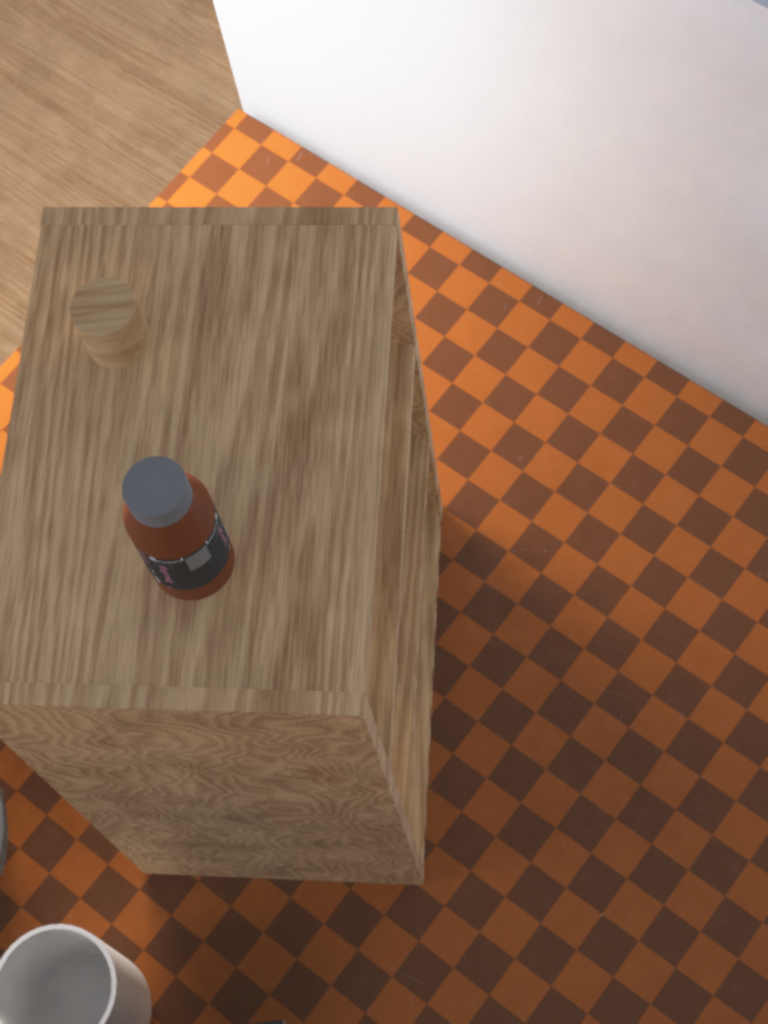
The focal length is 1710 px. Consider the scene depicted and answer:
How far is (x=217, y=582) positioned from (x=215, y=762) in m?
0.123

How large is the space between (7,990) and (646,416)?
2.050ft

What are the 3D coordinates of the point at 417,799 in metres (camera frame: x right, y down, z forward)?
(0.024, 0.202, 1.202)

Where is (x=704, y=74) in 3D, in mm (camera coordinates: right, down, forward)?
(193, -263, 1028)

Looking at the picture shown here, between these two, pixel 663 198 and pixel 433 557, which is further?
pixel 433 557

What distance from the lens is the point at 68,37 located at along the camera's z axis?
94.02 inches

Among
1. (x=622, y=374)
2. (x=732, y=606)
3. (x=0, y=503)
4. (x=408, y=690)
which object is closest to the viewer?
(x=0, y=503)

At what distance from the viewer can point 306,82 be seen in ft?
4.523

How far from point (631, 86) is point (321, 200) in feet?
1.301

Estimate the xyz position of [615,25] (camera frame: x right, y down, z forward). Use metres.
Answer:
(0.142, -0.298, 1.047)

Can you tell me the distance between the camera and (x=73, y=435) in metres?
0.894

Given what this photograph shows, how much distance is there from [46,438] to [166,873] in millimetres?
429

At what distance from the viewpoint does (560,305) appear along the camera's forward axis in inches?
53.68

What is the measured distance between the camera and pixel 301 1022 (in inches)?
45.67

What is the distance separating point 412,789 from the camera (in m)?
1.206

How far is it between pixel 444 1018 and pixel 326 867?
129mm

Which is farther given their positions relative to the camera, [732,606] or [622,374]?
[622,374]

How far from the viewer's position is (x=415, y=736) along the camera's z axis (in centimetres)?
122.1

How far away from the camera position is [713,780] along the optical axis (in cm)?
120.0

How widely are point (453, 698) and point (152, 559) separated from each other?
47.8 cm

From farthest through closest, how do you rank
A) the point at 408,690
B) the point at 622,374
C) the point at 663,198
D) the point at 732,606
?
the point at 622,374
the point at 732,606
the point at 663,198
the point at 408,690

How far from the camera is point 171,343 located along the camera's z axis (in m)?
0.910
